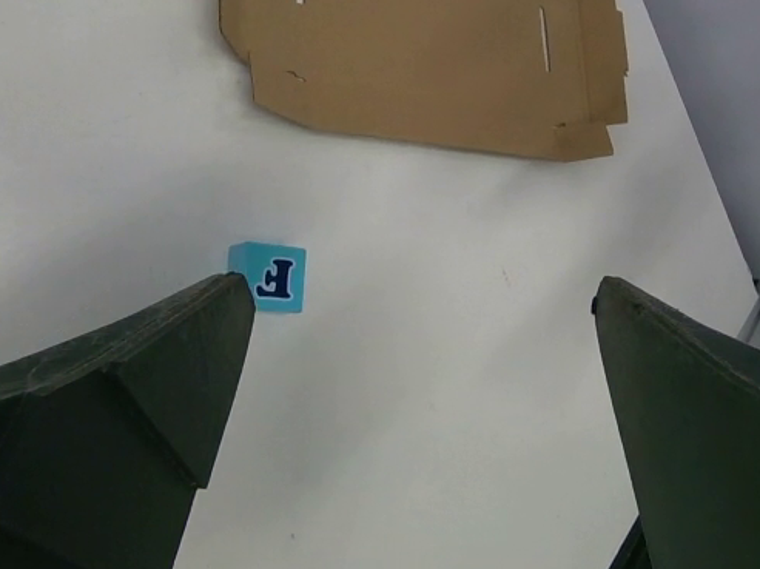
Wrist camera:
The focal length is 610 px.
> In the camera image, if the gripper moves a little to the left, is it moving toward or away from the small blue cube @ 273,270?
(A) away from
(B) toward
(B) toward
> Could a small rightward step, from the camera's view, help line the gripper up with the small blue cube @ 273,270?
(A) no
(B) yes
(A) no
